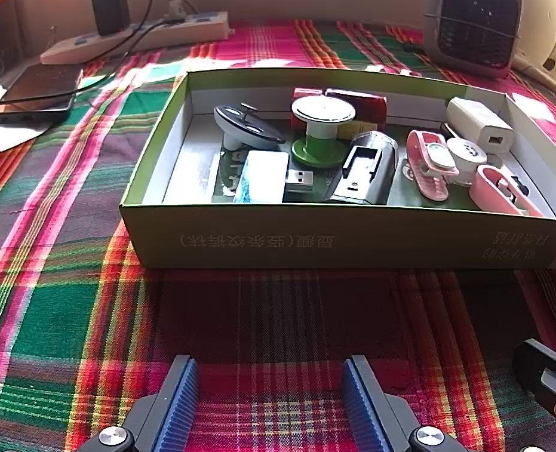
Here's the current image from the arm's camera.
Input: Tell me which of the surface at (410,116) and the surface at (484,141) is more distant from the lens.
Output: The surface at (410,116) is more distant.
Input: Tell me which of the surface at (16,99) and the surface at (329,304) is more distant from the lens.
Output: The surface at (16,99) is more distant.
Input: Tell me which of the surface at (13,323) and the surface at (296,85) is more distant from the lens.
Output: The surface at (296,85) is more distant.
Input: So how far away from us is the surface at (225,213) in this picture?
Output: Close to 0.131 metres.
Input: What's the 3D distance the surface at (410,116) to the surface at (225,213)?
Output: Roughly 0.186 metres.
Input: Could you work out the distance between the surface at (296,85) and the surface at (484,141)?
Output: roughly 0.130 metres
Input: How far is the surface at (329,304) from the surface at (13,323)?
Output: They're about 0.142 metres apart.
